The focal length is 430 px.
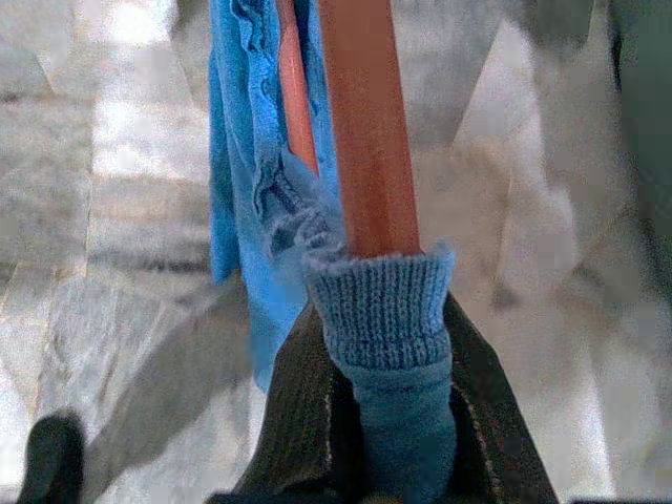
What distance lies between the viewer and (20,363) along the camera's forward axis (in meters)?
0.63

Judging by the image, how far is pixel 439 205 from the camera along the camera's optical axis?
733 mm

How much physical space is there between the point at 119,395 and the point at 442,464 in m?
0.68

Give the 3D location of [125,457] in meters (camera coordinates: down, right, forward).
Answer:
(0.293, -0.296, 0.600)

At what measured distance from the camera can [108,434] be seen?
607 mm

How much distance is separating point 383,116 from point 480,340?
39mm

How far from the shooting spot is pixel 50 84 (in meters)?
0.75

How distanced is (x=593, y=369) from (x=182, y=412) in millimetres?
661

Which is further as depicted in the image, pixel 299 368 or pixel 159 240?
pixel 159 240

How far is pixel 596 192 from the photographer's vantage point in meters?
0.79

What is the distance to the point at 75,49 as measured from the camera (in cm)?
76.8

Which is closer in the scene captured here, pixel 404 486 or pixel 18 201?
pixel 404 486

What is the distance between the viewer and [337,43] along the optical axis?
6.2cm

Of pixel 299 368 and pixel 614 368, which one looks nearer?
pixel 299 368

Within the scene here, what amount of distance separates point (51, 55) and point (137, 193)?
0.32 meters

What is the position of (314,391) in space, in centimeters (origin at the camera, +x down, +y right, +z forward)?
(2.0, -0.3, 6.0)

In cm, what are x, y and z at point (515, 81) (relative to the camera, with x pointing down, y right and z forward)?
(-32.4, 34.6, 80.7)

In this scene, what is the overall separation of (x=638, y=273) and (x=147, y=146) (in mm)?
905

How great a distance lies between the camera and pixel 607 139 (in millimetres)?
811

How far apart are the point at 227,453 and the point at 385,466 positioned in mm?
627

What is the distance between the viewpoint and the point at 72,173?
710 millimetres
